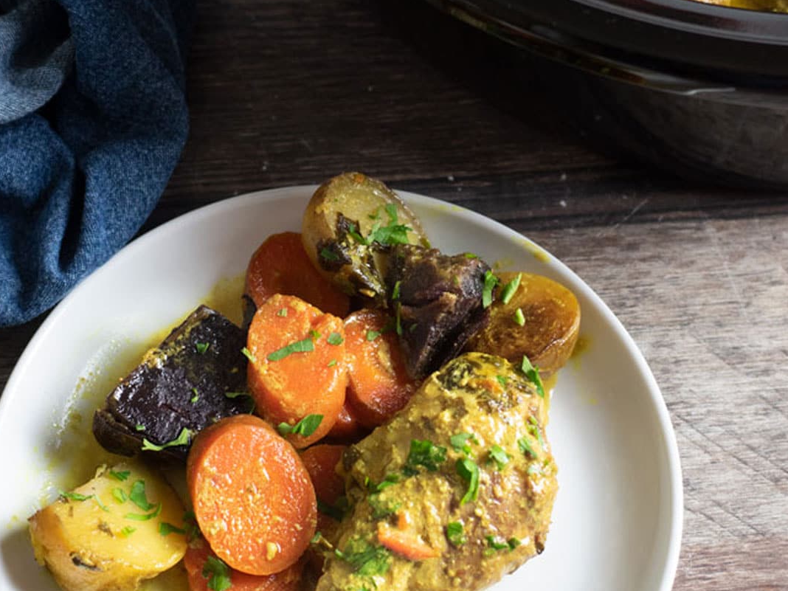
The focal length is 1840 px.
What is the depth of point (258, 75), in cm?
63.1
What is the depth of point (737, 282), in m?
0.59
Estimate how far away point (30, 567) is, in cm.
50.5
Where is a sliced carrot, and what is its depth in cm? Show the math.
Position in the image: (251, 495)
Edge pixels: (223, 418), (280, 569)
Size in pixels = sqrt((280 - 223)^2 + (569 - 418)^2) = 161 px
Actual size: about 4.4 cm
Distance = focal length * actual size / size in pixels = 1840 * 4.4 / 161 = 50.3 cm
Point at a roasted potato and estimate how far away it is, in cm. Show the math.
Position in the image: (110, 533)
Edge pixels: (39, 564), (178, 500)
Size in pixels = sqrt((178 - 39)^2 + (564 - 500)^2) = 153 px
Actual size: about 4.2 cm
Distance = focal length * actual size / size in pixels = 1840 * 4.2 / 153 = 50.5 cm
